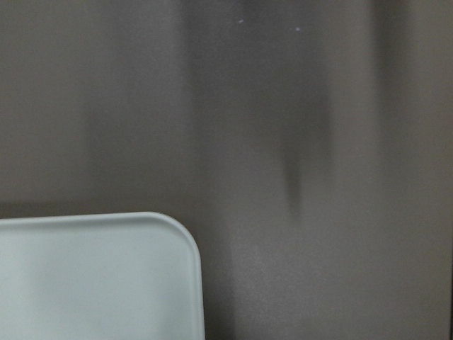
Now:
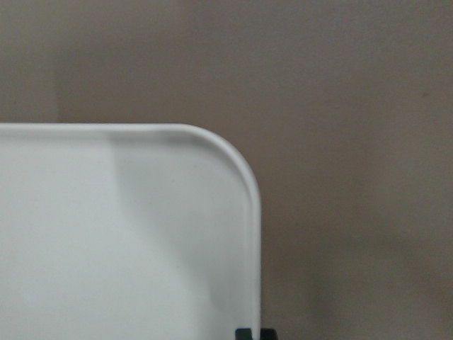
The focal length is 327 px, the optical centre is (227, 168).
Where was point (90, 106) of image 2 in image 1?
out of view
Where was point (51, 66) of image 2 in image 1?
out of view
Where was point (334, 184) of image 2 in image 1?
out of view
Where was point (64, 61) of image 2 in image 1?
out of view
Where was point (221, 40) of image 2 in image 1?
out of view
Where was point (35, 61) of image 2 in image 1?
out of view
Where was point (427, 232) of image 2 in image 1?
out of view
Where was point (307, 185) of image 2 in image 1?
out of view
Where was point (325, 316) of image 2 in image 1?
out of view
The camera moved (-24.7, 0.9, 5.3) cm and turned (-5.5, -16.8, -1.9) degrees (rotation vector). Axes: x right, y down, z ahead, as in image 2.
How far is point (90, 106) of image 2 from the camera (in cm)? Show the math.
Match in image 1: out of view, so can't triangulate
Estimated depth ≈ 28.0 cm
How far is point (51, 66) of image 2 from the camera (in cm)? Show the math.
Match in image 1: out of view, so can't triangulate
Estimated depth ≈ 28.3 cm
